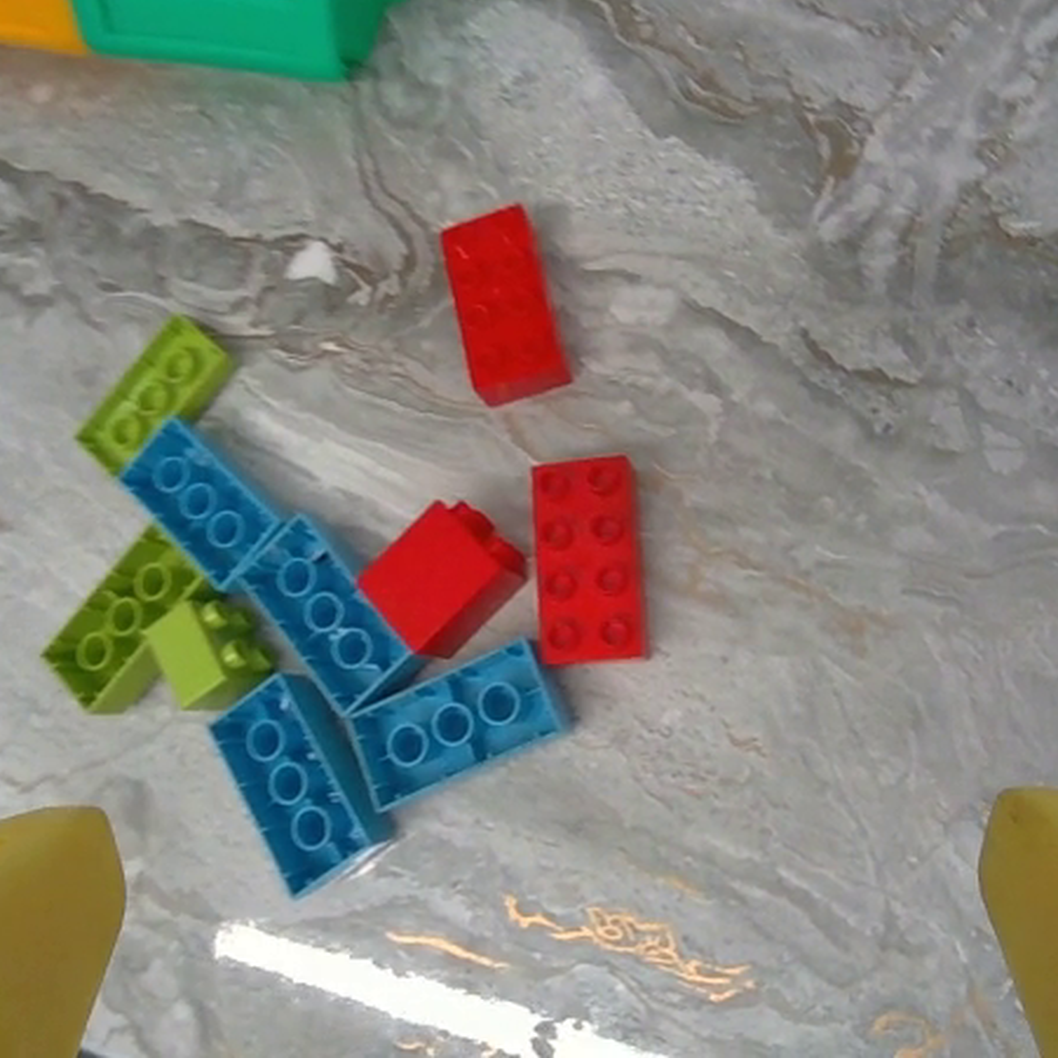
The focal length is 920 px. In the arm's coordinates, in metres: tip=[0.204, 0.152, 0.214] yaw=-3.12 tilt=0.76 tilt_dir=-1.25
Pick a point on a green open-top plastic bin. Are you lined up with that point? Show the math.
Green open-top plastic bin: at (139, 8)
Where the gripper would land if lowered vertically: (724, 781)
Gap right in the picture ≈ -0.199 m
Gap up in the picture ≈ 0.291 m
Picture right, in the arm's axes = (cos(yaw), sin(yaw)) = (cos(-3.12), sin(-3.12)) = (-1.000, -0.022)
Picture up, in the arm's axes = (-sin(yaw), cos(yaw)) = (0.022, -1.000)
Move = gap right · picture right + gap up · picture up = -0.199 · (-1.000, -0.022) + 0.291 · (0.022, -1.000) = (0.205, -0.287) m
New position = tip + move = (0.204, 0.152) + (0.205, -0.287) = (0.409, -0.135) m
Distance to move = √(0.205² + (-0.287)²) = 0.353 m
Lined up (within 0.02 m)? 0.353 ≥ 0.02, so no
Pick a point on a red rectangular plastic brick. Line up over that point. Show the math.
Red rectangular plastic brick: at (587, 531)
Where the gripper would land if lowered vertically: (724, 781)
Gap right in the picture ≈ -0.035 m
Gap up in the picture ≈ 0.076 m
Picture right, in the arm's axes = (cos(yaw), sin(yaw)) = (cos(-3.12), sin(-3.12)) = (-1.000, -0.022)
Picture up, in the arm's axes = (-sin(yaw), cos(yaw)) = (0.022, -1.000)
Move = gap right · picture right + gap up · picture up = -0.035 · (-1.000, -0.022) + 0.076 · (0.022, -1.000) = (0.037, -0.075) m
New position = tip + move = (0.204, 0.152) + (0.037, -0.075) = (0.241, 0.077) m
Distance to move = √(0.037² + (-0.075)²) = 0.084 m
Lined up before moving (within 0.02 m)? 0.084 ≥ 0.02, so no
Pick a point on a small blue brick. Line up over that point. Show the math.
Small blue brick: at (498, 704)
Where the gripper would land if lowered vertically: (724, 781)
Gap right in the picture ≈ -0.066 m
Gap up in the picture ≈ 0.024 m
Picture right, in the arm's axes = (cos(yaw), sin(yaw)) = (cos(-3.12), sin(-3.12)) = (-1.000, -0.022)
Picture up, in the arm's axes = (-sin(yaw), cos(yaw)) = (0.022, -1.000)
Move = gap right · picture right + gap up · picture up = -0.066 · (-1.000, -0.022) + 0.024 · (0.022, -1.000) = (0.067, -0.023) m
New position = tip + move = (0.204, 0.152) + (0.067, -0.023) = (0.271, 0.129) m
Distance to move = √(0.067² + (-0.023)²) = 0.071 m
Lined up before moving (within 0.02 m)? 0.071 ≥ 0.02, so no
